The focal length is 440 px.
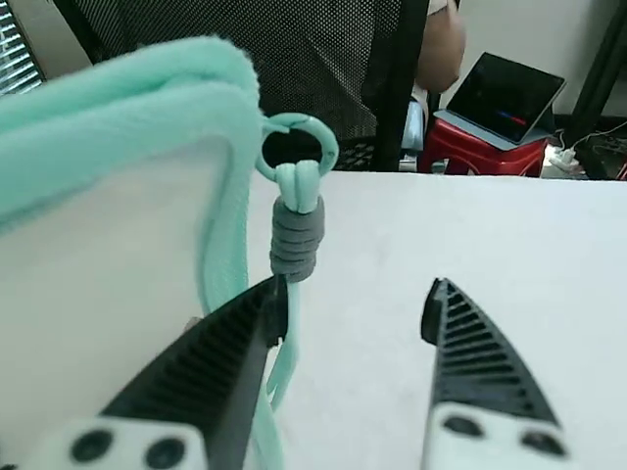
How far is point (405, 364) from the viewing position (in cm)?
27.1

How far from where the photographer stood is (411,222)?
38.4cm

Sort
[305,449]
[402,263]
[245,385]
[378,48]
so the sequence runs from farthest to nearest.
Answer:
1. [378,48]
2. [402,263]
3. [305,449]
4. [245,385]

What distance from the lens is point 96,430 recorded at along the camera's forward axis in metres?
0.074

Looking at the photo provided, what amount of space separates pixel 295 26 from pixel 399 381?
1.412 feet

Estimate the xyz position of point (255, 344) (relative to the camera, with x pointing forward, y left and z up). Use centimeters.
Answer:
(10.7, 1.6, -2.6)

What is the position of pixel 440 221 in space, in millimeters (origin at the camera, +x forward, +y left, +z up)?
(387, -104, 12)

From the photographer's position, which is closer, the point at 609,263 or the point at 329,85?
the point at 609,263

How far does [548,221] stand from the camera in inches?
15.40

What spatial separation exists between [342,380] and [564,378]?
0.441 feet

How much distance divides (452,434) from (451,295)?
53mm

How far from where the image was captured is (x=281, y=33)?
0.534m

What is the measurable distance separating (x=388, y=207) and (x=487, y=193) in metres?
0.102

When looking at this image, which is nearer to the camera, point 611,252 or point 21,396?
point 21,396

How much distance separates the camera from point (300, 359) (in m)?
0.272

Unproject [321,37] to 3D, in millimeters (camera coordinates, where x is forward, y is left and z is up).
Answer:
(527, 0, 235)

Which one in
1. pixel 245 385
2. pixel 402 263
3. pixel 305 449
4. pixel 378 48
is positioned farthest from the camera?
pixel 378 48

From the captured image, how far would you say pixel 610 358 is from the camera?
11.04 inches

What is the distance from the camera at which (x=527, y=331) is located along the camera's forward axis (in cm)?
29.4

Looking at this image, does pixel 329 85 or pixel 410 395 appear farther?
pixel 329 85

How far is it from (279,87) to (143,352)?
407 mm

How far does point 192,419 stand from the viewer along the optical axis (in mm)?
83

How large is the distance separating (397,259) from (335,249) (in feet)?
0.162
